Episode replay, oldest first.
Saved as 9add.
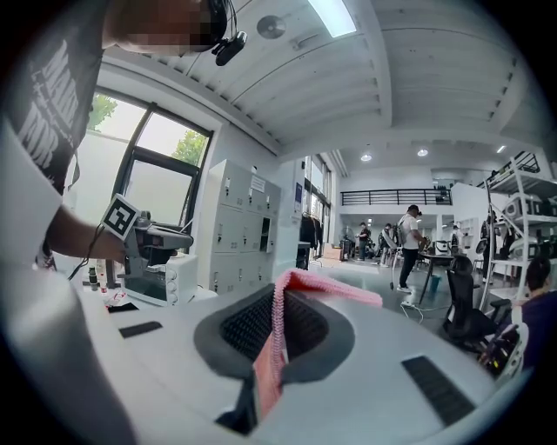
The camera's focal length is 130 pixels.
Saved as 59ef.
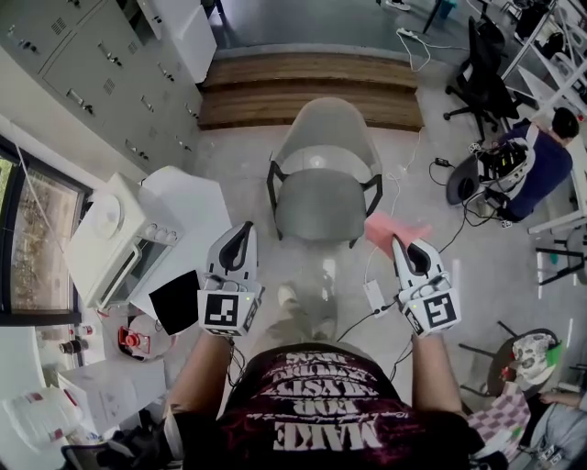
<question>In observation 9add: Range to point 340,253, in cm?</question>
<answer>Estimated at 477 centimetres.</answer>
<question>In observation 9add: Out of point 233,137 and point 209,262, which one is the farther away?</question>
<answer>I think point 233,137.</answer>
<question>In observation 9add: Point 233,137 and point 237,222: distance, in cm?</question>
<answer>About 128 centimetres, straight-line.</answer>
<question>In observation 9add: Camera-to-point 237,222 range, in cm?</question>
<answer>Maybe 127 centimetres.</answer>
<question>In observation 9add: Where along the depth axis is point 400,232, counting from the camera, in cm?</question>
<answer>The camera is 182 centimetres from point 400,232.</answer>
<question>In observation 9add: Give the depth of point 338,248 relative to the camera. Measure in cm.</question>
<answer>Close to 500 centimetres.</answer>
